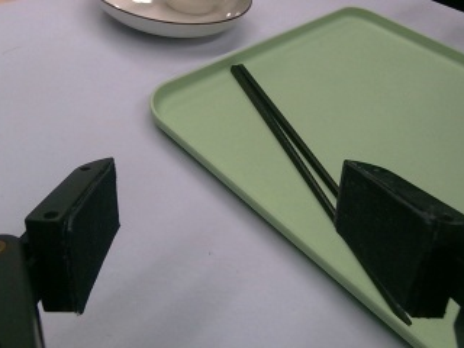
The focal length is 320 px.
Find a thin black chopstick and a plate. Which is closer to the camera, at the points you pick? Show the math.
Thin black chopstick: at (277, 123), depth ≈ 25.5 cm
Plate: at (168, 25), depth ≈ 28.9 cm
Comparison: 25.5 < 28.9
Closer: thin black chopstick
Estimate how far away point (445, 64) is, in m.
0.379
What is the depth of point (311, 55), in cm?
34.3
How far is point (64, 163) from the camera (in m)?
0.208
